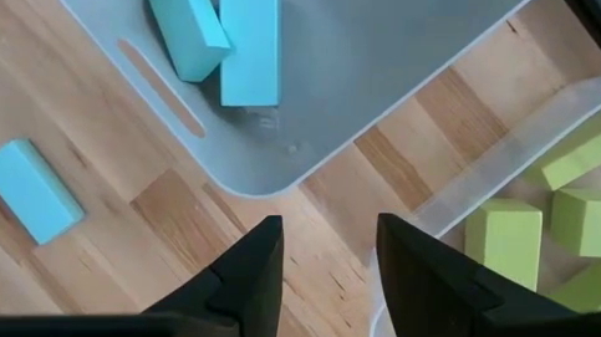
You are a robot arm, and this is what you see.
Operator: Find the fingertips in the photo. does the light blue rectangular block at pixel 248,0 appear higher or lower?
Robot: Higher.
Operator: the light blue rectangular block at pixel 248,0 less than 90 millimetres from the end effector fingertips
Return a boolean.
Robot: False
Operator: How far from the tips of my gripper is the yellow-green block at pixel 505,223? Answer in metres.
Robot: 0.144 metres.
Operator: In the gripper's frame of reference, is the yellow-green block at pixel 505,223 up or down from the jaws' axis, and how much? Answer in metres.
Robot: Down by 0.049 metres.
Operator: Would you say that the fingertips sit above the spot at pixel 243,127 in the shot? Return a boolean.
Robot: False.
